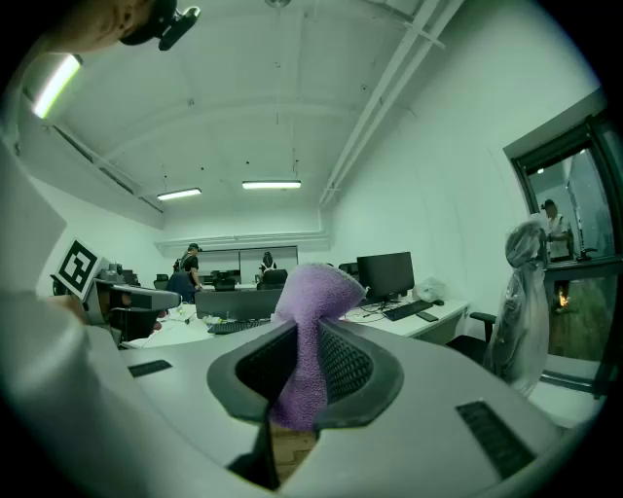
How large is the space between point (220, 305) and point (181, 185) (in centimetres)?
379.5

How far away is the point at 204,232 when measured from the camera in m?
3.69

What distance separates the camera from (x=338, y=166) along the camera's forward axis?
7.914 feet

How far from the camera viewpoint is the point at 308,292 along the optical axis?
0.11 m

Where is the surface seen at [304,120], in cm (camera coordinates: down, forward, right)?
(-205.3, 197.1, -7.0)

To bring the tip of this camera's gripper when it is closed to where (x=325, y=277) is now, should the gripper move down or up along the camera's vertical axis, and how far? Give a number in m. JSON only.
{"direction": "up", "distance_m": 0.028}

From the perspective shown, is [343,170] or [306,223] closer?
[343,170]

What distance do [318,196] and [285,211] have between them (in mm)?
1064

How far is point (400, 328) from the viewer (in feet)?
2.46

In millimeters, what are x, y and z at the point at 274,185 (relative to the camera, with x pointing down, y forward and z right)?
(-1209, 2779, -670)

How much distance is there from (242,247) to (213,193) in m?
1.78

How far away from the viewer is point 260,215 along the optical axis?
12.923 ft

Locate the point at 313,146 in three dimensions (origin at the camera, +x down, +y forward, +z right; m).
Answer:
(-1.941, 2.552, 0.105)

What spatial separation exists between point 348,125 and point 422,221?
2034mm

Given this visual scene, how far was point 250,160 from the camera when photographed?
272.8 cm

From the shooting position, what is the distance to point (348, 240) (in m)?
3.27

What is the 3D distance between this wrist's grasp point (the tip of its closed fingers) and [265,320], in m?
1.17

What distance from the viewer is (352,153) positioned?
2131 mm

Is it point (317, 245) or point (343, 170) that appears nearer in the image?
point (343, 170)

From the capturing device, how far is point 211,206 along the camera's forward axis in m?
3.80

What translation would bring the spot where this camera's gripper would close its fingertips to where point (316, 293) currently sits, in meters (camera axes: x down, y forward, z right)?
(-0.017, 0.001, 0.013)

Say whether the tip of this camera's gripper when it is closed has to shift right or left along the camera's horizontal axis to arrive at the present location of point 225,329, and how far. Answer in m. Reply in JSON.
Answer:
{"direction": "left", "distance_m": 0.546}

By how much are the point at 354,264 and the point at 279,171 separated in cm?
263.3

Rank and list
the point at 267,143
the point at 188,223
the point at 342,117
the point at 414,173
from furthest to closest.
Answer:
1. the point at 188,223
2. the point at 267,143
3. the point at 342,117
4. the point at 414,173

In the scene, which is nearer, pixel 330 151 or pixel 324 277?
pixel 324 277

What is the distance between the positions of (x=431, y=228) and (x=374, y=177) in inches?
50.99

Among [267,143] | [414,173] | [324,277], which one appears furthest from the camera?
[267,143]
